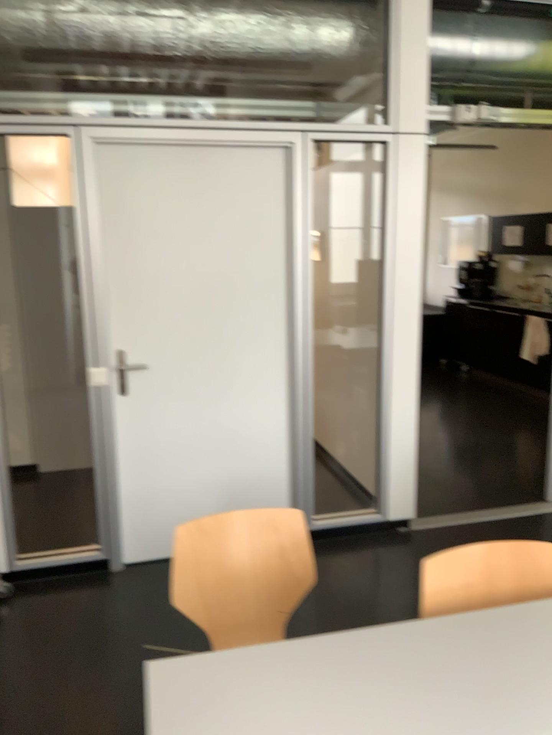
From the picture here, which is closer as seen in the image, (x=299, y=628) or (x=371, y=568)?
(x=299, y=628)

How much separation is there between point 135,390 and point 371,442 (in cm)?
161

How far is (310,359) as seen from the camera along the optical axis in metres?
4.72

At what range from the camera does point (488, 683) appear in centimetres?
128

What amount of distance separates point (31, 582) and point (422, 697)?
2.33m

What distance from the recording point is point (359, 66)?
10.9 ft

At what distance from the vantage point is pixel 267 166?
300 cm

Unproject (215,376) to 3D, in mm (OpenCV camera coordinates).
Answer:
(-300, 85, 3135)

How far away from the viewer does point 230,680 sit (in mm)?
1293

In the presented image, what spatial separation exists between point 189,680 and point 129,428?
189 centimetres

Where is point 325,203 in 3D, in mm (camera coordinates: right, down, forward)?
(353, -1099, 4367)

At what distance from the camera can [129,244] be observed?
292 centimetres

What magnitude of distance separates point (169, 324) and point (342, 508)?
5.53ft

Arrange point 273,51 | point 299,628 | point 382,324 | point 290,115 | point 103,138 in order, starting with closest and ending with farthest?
point 299,628 → point 103,138 → point 273,51 → point 290,115 → point 382,324

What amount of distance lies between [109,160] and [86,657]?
2128mm

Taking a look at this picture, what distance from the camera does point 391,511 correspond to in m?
3.64

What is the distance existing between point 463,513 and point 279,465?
126 cm

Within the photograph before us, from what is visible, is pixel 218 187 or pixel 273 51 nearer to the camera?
pixel 218 187

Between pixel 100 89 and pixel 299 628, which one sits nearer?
pixel 299 628

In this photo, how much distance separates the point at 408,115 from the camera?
3068mm

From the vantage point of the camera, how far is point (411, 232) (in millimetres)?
3260

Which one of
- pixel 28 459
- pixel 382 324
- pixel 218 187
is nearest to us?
pixel 218 187

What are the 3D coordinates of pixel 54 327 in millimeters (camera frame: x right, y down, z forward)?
(-1560, -228, 4387)
